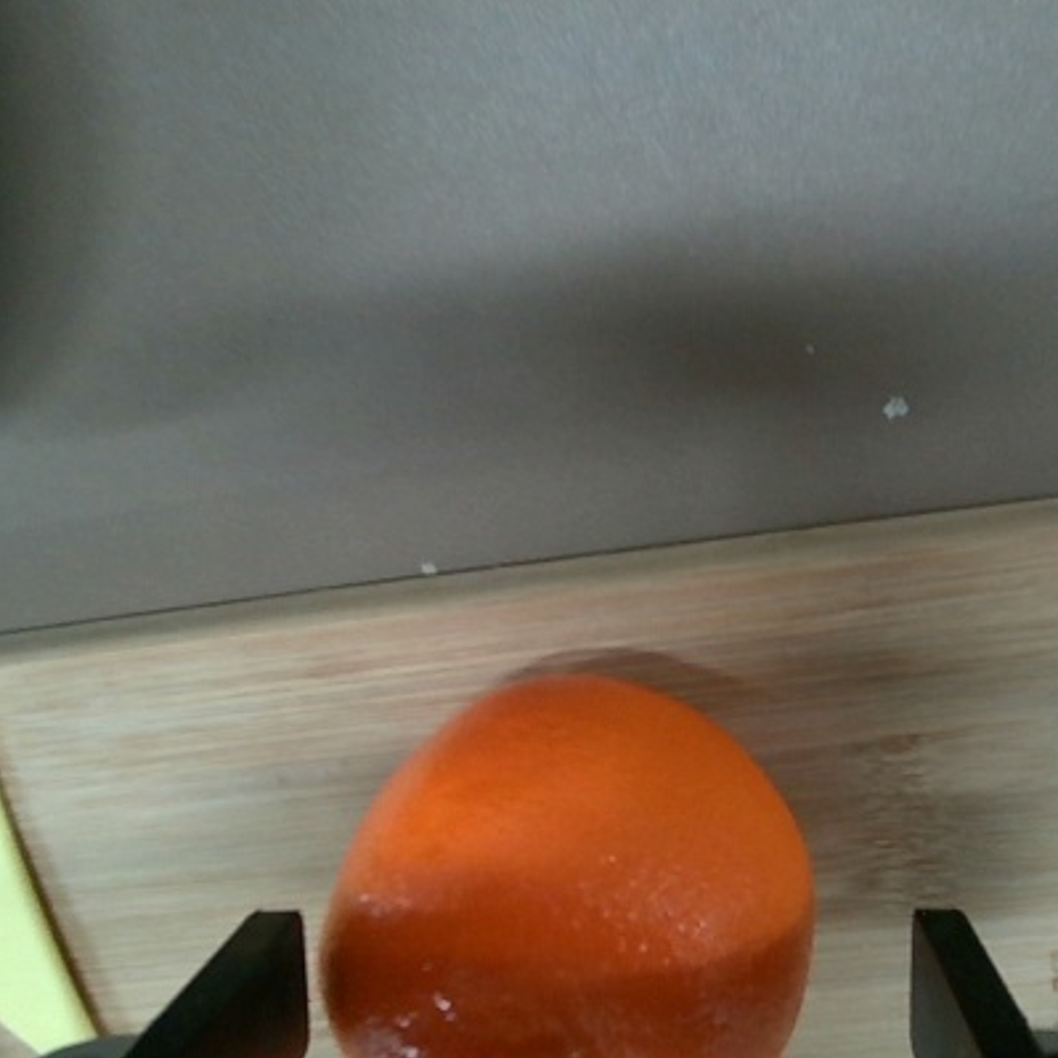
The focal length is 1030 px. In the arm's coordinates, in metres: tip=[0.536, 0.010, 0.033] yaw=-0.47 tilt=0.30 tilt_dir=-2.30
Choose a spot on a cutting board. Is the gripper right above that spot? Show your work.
Cutting board: pixel (977, 693)
Going straight down, the gripper lands at: (612, 932)
Offset right in the picture ≈ 0.061 m
Offset up in the picture ≈ 0.029 m
Picture right, in the arm's axes = (cos(yaw), sin(yaw)) = (cos(-0.47), sin(-0.47)) = (0.892, -0.453)
Picture up, in the arm's axes = (-sin(yaw), cos(yaw)) = (0.453, 0.892)
Move = offset right × picture right + offset up × picture up = 0.061 × (0.892, -0.453) + 0.029 × (0.453, 0.892) = (0.068, -0.002) m
Target = tip + move = (0.536, 0.010) + (0.068, -0.002) = (0.604, 0.008) m
Length of the move = √(0.068² + (-0.002)²) = 0.068 m
Lined up (within 0.02 m)? 0.068 ≥ 0.02, so no
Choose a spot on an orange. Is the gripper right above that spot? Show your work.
Orange: pixel (571, 918)
Going straight down, the gripper lands at: (612, 932)
Offset right in the picture ≈ -0.001 m
Offset up in the picture ≈ 0.024 m
Picture right, in the arm's axes = (cos(yaw), sin(yaw)) = (cos(-0.47), sin(-0.47)) = (0.892, -0.453)
Picture up, in the arm's axes = (-sin(yaw), cos(yaw)) = (0.453, 0.892)
Move = offset right × picture right + offset up × picture up = -0.001 × (0.892, -0.453) + 0.024 × (0.453, 0.892) = (0.010, 0.022) m
Target = tip + move = (0.536, 0.010) + (0.010, 0.022) = (0.546, 0.032) m
Length of the move = √(0.010² + 0.022²) = 0.024 m
Lined up (within 0.02 m)? 0.024 ≥ 0.02, so no
